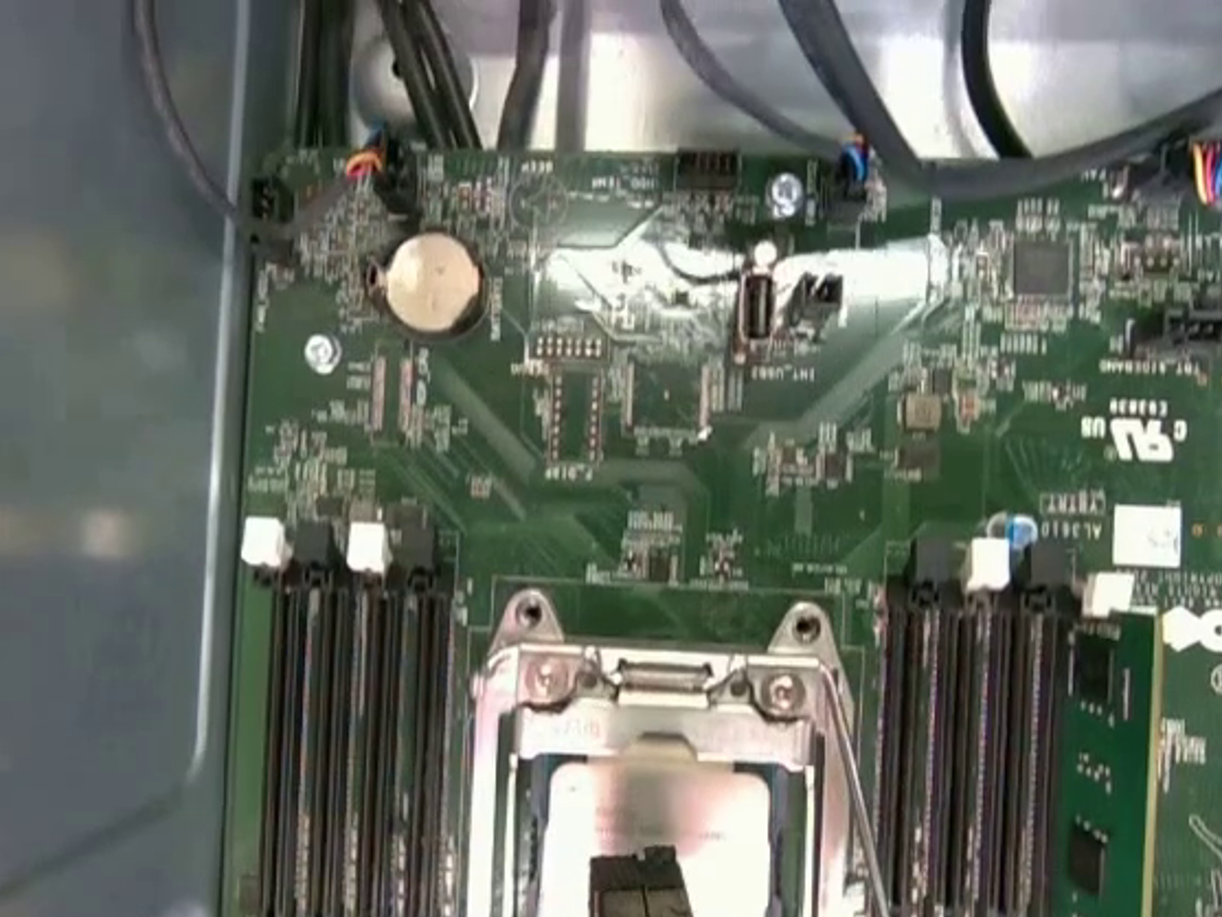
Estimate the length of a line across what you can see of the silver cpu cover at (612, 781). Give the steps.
True size ≈ 7.6 cm
Endpoints: (472, 777), (851, 790)
Apparent size = √((851 − 472)² + (790 − 777)²) = 379 px
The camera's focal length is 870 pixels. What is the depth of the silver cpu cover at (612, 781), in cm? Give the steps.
Distance = focal length × true size ÷ apparent size = 870 × 7.6 ÷ 379 = 17.4 cm
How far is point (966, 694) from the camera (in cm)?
16.9
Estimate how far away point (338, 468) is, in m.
0.18
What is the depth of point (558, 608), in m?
0.18
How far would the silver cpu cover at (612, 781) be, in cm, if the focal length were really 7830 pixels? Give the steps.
Distance = focal length × true size ÷ apparent size = 7830 × 7.6 ÷ 379 = 157.0 cm
